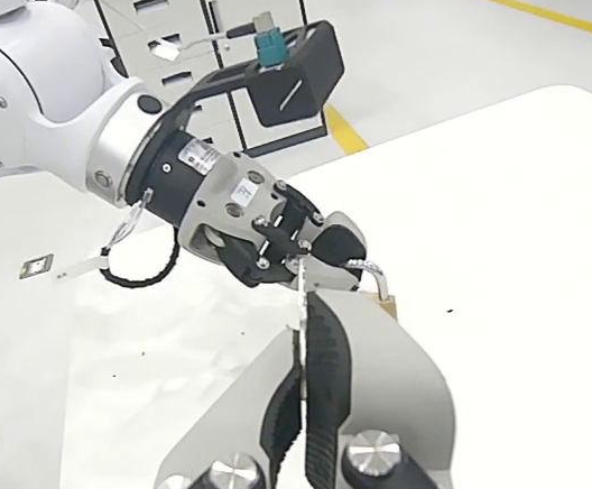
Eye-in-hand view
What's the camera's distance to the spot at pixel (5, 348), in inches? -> Depth: 77.7 in.
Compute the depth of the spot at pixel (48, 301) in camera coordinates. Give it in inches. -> Its depth is about 85.2 in.
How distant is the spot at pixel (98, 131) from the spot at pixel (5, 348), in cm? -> Estimated: 197.7 cm.
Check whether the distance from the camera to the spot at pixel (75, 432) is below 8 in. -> No
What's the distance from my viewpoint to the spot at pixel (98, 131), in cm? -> About 32.0 cm from the camera.
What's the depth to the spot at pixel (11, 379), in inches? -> Somewhere near 71.4 in.
